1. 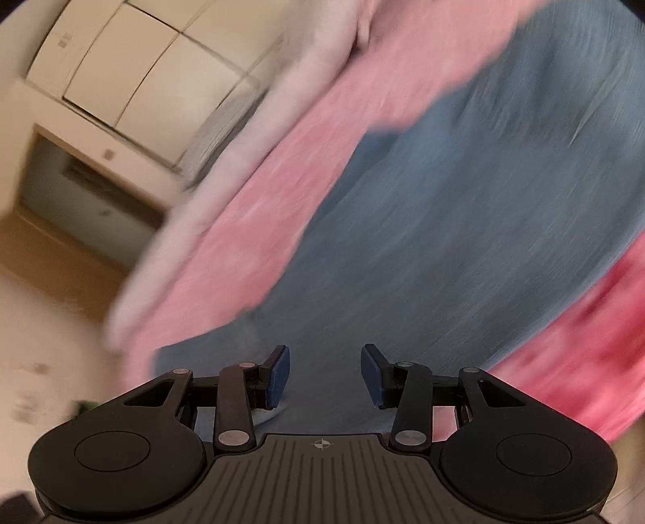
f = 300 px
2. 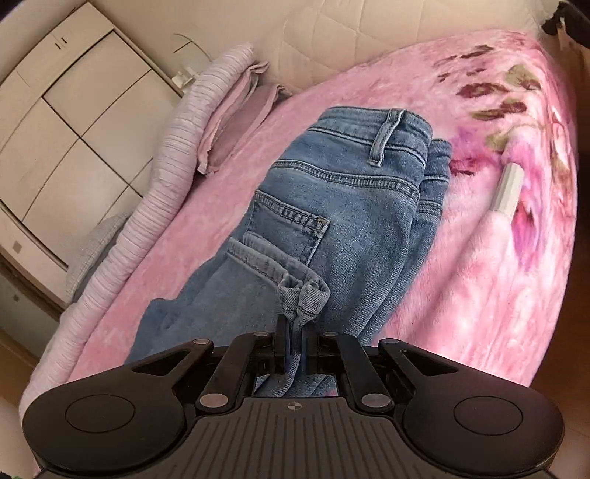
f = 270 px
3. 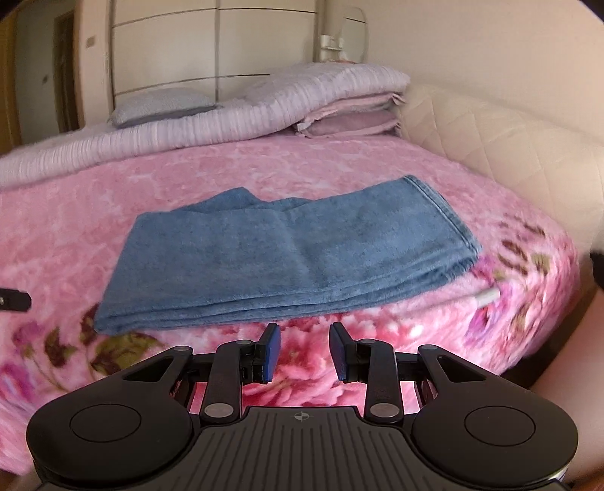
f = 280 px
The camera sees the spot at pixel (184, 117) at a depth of 845 millimetres.
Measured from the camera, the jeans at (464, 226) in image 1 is 181 millimetres away.
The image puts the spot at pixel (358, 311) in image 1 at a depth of 225 millimetres.
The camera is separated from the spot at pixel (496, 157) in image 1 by 180 millimetres.
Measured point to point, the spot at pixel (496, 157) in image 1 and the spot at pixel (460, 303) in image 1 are 113 millimetres apart.
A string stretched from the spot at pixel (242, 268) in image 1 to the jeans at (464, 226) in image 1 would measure 404 millimetres.
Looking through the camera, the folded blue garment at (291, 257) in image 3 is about 350 millimetres away.
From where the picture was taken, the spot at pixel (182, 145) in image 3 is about 848 millimetres away.
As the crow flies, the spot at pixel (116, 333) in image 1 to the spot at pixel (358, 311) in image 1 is 1356 millimetres.
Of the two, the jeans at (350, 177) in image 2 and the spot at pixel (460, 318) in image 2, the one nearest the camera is the spot at pixel (460, 318) in image 2.
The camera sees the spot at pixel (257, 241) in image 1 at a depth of 521 millimetres.
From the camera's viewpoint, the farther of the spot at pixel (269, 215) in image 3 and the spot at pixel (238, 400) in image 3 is the spot at pixel (269, 215) in image 3.
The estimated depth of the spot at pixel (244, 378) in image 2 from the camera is 69 millimetres.
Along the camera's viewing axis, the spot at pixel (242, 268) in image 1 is 514 millimetres out.
